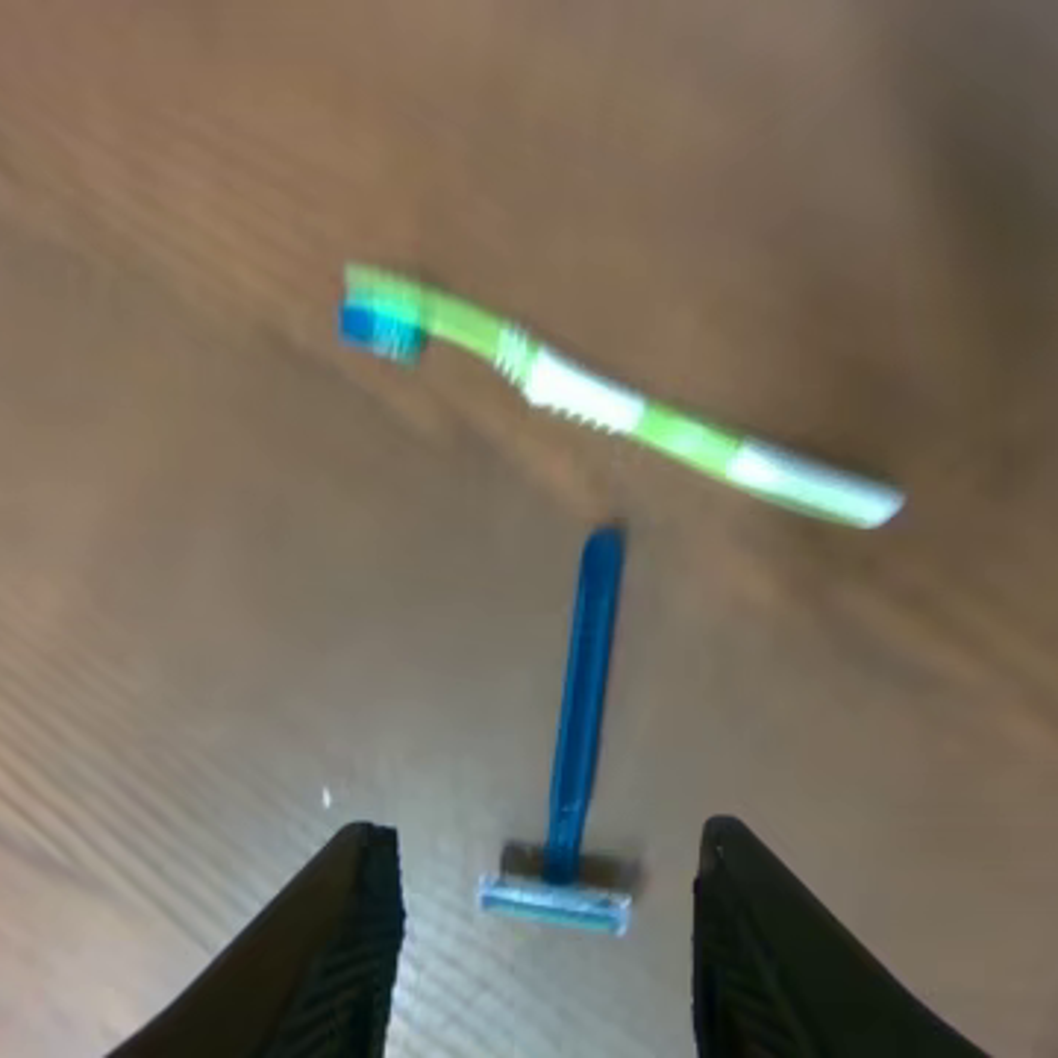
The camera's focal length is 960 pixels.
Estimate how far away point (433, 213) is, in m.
0.32
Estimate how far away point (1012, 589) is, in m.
0.28
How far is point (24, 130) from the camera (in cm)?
34.7
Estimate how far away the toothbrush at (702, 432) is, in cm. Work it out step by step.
Physical size ≈ 18.6 cm
Edges: (346, 300), (899, 505)
Apparent size = √((899 - 346)² + (505 - 300)²) = 590 px
Depth = focal length · physical size / apparent size = 960 · 18.6 / 590 = 30.3 cm
